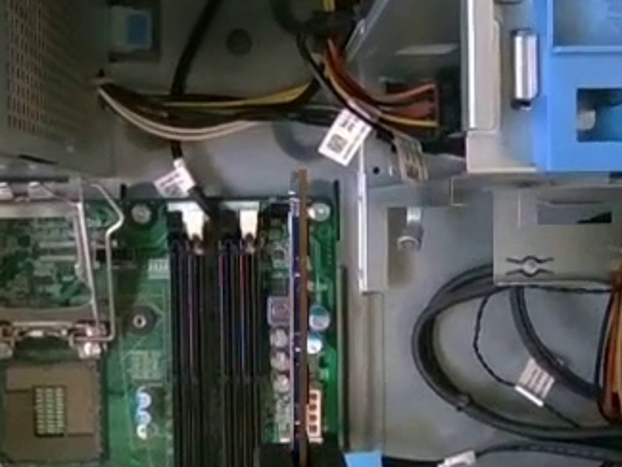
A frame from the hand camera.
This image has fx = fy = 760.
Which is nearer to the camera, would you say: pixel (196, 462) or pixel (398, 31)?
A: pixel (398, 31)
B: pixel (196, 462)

A

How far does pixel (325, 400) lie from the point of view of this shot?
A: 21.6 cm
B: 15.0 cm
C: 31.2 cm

C

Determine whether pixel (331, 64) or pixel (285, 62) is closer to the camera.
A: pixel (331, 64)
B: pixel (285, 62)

A

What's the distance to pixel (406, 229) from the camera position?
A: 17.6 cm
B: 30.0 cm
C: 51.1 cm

B

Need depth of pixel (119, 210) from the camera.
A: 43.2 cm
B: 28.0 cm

B

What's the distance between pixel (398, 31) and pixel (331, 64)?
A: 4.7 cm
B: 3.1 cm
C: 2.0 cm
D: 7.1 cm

A

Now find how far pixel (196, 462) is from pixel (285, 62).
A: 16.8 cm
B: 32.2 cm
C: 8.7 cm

A

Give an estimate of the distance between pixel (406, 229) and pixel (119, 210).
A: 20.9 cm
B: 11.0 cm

B

